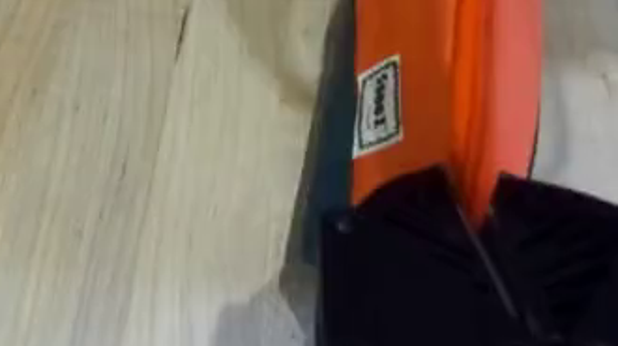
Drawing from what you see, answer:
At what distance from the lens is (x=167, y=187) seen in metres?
0.256

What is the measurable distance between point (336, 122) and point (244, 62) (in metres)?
0.047

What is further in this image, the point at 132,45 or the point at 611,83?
the point at 611,83

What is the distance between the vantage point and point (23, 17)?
273mm

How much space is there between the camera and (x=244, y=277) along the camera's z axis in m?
0.248

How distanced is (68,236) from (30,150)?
0.037m

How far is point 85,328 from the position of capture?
226mm

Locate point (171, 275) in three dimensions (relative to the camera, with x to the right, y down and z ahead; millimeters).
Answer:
(-48, 36, 241)

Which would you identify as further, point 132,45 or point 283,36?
point 283,36

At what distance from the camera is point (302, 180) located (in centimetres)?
27.2

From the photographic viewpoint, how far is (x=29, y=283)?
22.8 cm

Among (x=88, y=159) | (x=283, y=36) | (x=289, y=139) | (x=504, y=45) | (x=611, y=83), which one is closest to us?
(x=504, y=45)

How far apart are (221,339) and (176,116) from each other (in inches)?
3.50

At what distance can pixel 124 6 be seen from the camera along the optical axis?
28.7cm

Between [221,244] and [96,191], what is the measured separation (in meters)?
0.049

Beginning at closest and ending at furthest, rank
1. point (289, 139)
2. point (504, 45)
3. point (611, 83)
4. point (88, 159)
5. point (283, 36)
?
point (504, 45) → point (88, 159) → point (289, 139) → point (283, 36) → point (611, 83)

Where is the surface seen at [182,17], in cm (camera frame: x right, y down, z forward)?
(-5.5, -6.8, 29.3)

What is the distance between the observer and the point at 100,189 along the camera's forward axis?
248 mm

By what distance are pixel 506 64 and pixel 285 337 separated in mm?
119

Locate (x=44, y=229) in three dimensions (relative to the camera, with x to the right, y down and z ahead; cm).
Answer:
(-9.2, 1.9, 23.7)

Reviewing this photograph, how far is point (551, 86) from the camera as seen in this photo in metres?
0.330
